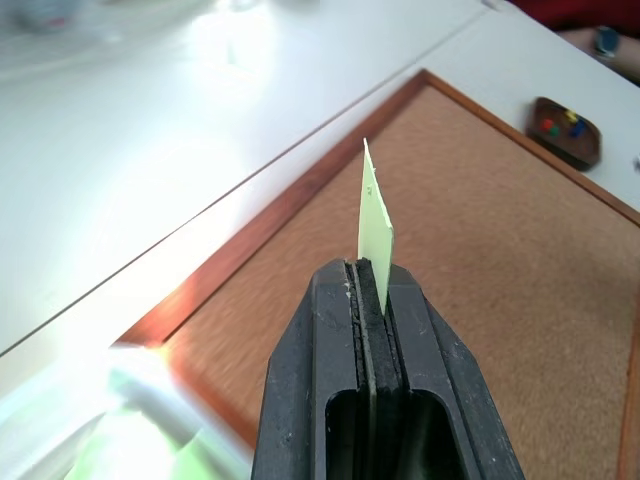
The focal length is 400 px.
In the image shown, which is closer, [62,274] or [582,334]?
[62,274]

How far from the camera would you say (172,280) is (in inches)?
9.21

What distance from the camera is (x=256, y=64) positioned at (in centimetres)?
36.3

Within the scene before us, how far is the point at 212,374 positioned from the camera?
0.689 ft

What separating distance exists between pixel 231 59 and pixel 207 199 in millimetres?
162

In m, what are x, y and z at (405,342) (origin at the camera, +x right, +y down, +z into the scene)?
(0.014, 0.017, 0.066)

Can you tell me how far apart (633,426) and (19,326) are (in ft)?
1.241

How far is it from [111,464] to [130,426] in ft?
0.055

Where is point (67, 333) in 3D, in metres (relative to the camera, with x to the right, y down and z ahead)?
(-0.131, 0.048, 0.204)

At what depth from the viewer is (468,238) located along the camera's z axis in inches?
12.50

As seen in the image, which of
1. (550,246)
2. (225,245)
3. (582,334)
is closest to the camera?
(225,245)

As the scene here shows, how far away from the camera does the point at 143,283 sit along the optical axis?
229 mm

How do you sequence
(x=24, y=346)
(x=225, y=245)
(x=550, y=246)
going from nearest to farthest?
(x=24, y=346)
(x=225, y=245)
(x=550, y=246)

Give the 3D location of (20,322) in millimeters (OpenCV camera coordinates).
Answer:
(-154, 42, 201)

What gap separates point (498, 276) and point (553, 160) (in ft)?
0.602

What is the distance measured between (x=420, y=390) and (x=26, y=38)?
1.244ft

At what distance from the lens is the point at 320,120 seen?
1.133ft

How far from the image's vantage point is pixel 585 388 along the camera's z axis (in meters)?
0.269

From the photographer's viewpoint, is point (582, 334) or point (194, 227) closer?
point (194, 227)

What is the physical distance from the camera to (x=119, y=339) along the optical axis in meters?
0.208

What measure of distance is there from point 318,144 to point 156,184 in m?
0.132

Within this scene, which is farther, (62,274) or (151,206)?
(151,206)

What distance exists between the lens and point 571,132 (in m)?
0.448
